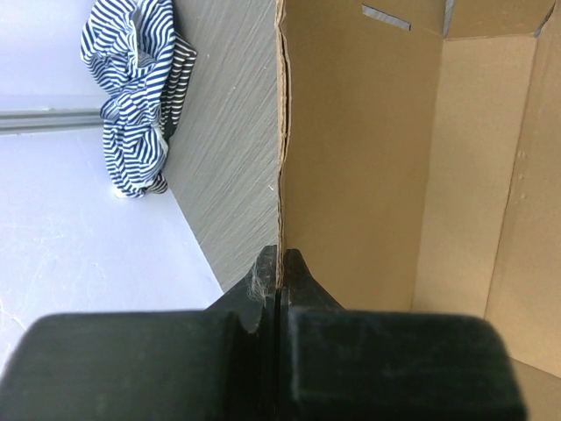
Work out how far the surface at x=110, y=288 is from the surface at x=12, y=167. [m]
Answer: 0.28 m
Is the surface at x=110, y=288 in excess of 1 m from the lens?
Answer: no
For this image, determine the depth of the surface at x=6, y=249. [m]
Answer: 0.53 m
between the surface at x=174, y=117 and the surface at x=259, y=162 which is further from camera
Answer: the surface at x=174, y=117
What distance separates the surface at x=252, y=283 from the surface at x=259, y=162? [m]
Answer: 0.38 m
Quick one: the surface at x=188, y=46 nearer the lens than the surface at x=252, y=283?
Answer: no
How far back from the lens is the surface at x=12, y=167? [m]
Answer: 0.60 m
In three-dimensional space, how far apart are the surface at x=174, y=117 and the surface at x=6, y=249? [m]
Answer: 0.34 m
